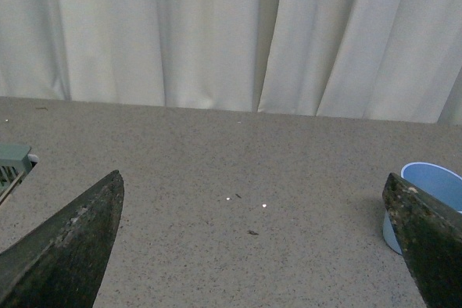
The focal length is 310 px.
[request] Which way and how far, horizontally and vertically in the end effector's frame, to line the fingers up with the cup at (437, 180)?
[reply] 257 millimeters to the right, 185 millimeters down
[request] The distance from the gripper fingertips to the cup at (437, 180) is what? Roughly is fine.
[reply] 385 millimeters
